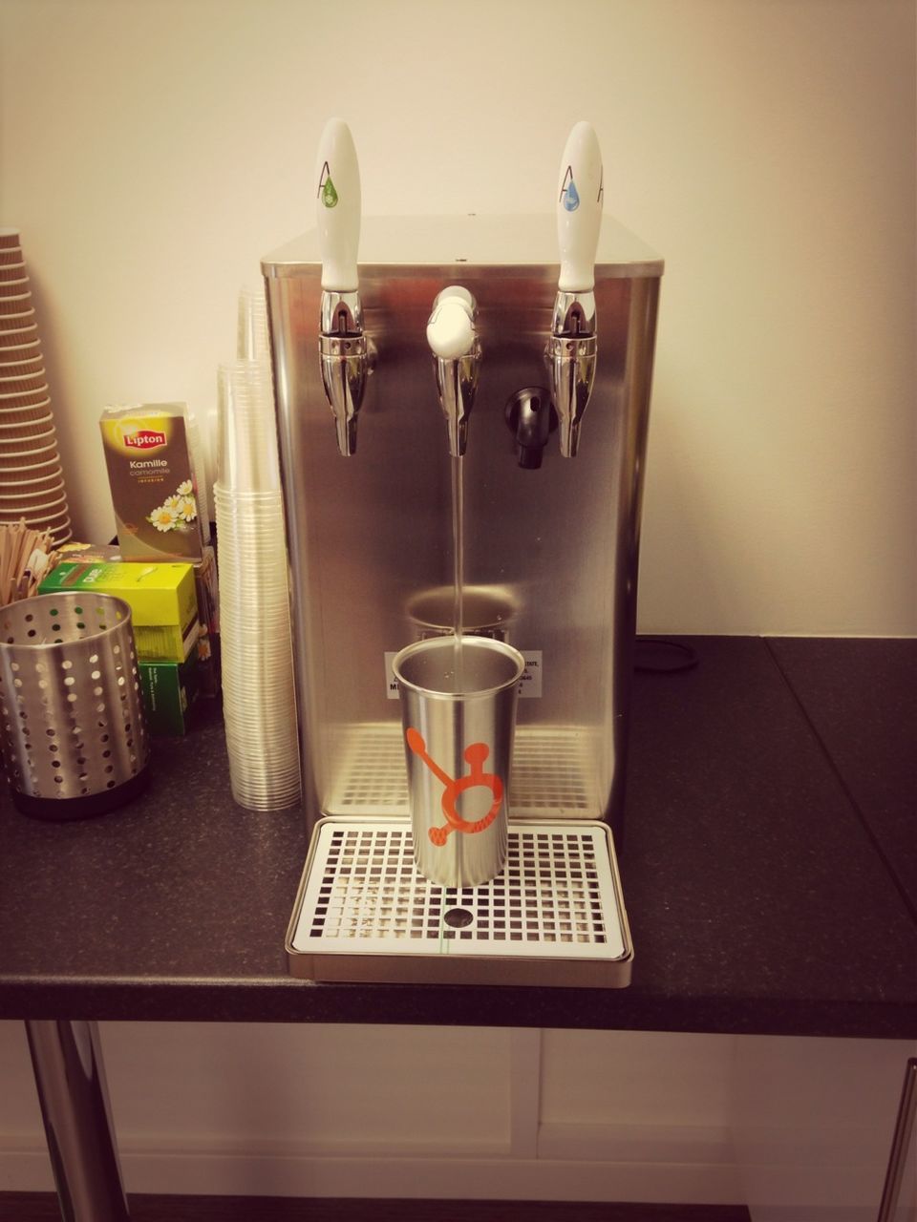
estimated width of the lipton tea box seen at 152,481 ... 3 inches
breadth of the stainless steel water dispenser ... 9 inches
object length the stainless steel water dispenser ... 15 inches
farthest of the small metal cup seen at 458,753 and the lipton tea box seen at 152,481 ... The lipton tea box
